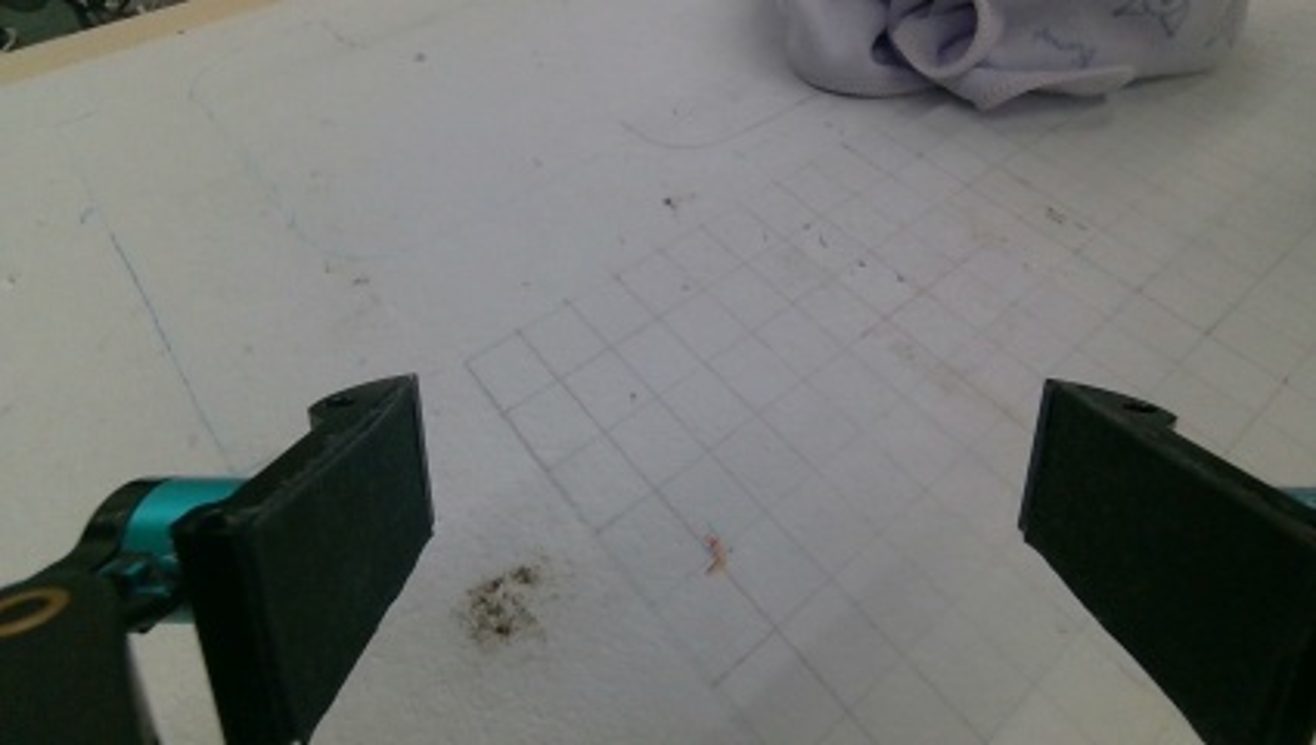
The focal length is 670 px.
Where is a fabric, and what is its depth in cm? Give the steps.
Location: (994, 51)
Edge pixels: (789, 54), (1224, 54)
Size in the image = 1224 - 789 = 435 px
Real size: about 20.4 cm
Distance from the camera = focal length * real size / size in the image = 670 * 20.4 / 435 = 31.4 cm
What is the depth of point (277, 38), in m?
0.325
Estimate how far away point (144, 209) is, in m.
0.250
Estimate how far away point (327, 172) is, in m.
0.264
